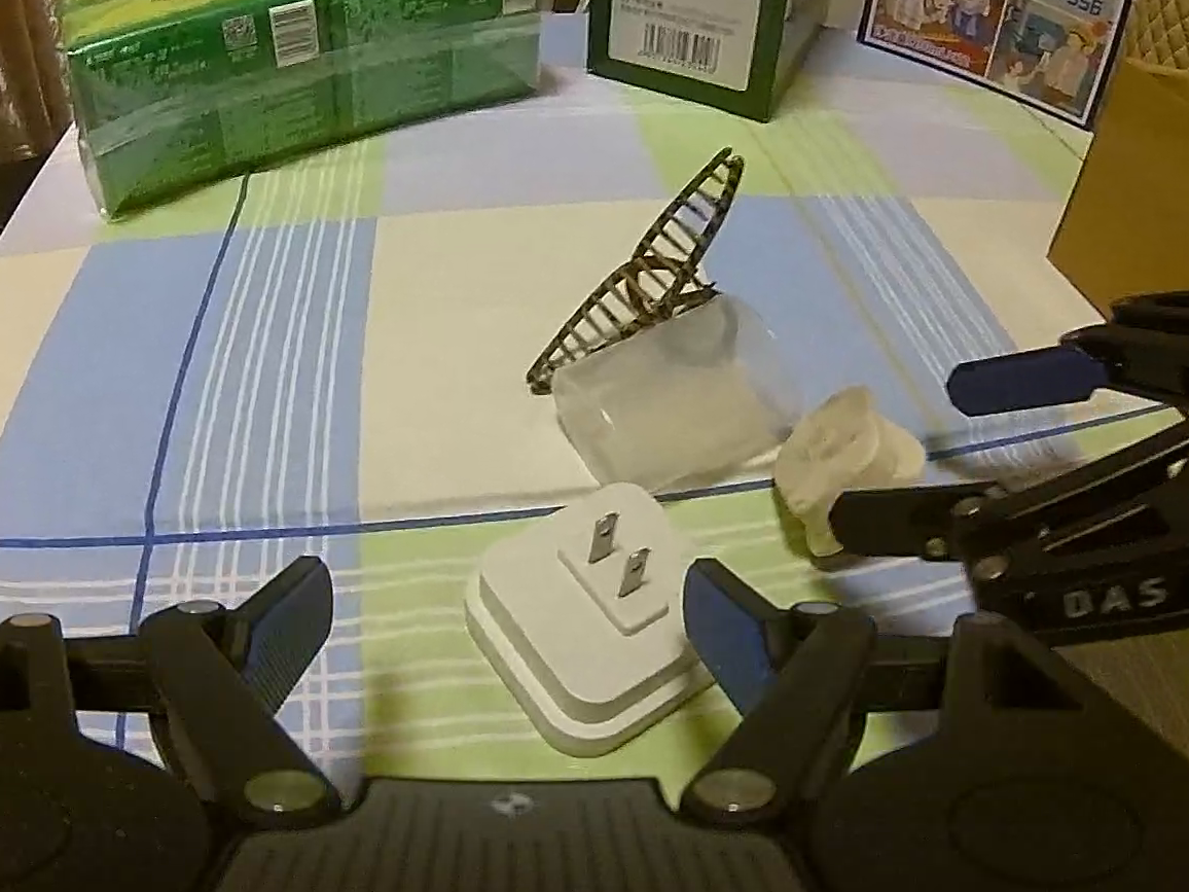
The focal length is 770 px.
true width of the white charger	5.8 cm
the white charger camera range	19.0 cm
